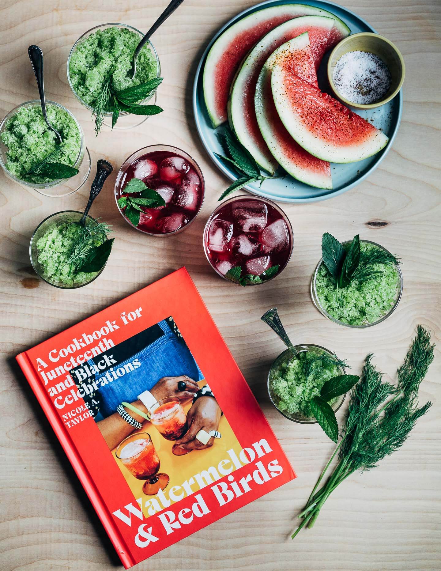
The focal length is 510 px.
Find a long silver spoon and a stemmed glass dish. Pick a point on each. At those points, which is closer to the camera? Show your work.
Long silver spoon: pixel (40, 83), depth ≈ 44.3 cm
Stemmed glass dish: pixel (123, 115), depth ≈ 50.3 cm
Depths: 44.3 < 50.3
Answer: long silver spoon
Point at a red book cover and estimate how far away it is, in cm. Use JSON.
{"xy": [160, 416], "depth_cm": 50.3}
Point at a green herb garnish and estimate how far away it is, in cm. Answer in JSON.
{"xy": [375, 421], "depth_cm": 52.0}
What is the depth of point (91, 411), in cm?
50.1
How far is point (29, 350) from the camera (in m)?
0.497
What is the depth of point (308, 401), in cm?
47.7
